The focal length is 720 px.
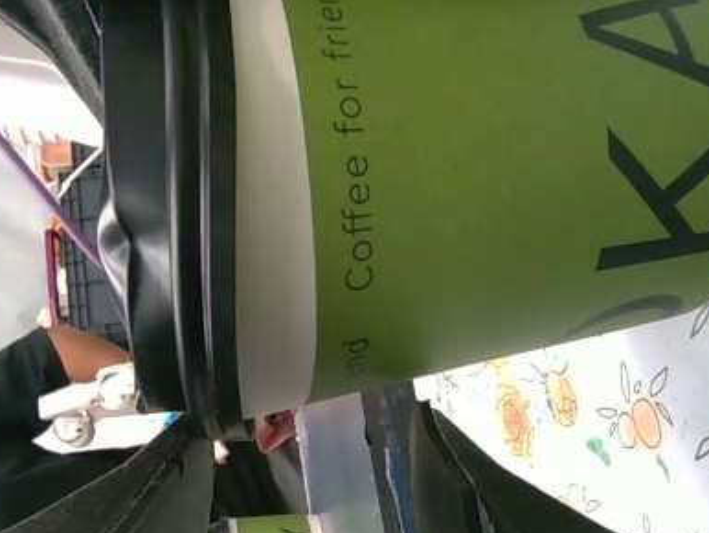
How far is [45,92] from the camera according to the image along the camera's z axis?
15.81 inches

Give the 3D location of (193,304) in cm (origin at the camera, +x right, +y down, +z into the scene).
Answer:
(-2.2, 0.5, 9.6)

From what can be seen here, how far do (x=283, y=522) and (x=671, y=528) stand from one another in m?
0.672

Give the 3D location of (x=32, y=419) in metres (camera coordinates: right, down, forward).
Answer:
(-0.502, 0.238, 1.085)

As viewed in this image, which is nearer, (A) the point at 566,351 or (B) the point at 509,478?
(B) the point at 509,478

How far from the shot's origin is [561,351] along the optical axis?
0.228m

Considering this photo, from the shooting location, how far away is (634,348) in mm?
190

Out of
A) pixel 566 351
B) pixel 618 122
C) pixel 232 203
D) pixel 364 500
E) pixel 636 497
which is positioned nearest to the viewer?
pixel 232 203

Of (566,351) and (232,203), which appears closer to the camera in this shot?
(232,203)

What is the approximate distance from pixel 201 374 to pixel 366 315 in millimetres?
25

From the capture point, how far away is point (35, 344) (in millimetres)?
1110

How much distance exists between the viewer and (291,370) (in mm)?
107

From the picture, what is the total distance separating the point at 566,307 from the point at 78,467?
1.085 meters

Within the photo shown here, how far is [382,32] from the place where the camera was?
0.338 feet

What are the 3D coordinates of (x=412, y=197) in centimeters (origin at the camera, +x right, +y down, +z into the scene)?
(0.8, -0.9, 10.2)

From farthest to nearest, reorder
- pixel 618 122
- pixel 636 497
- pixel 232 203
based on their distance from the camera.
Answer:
1. pixel 636 497
2. pixel 618 122
3. pixel 232 203

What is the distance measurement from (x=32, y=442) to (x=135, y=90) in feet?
3.725

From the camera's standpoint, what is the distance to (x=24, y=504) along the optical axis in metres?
0.991

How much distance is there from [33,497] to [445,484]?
41.54 inches

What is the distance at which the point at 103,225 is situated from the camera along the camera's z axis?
0.101 metres

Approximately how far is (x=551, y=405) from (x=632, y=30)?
0.473ft

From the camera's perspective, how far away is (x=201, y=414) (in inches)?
4.16

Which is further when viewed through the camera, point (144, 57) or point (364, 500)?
point (364, 500)
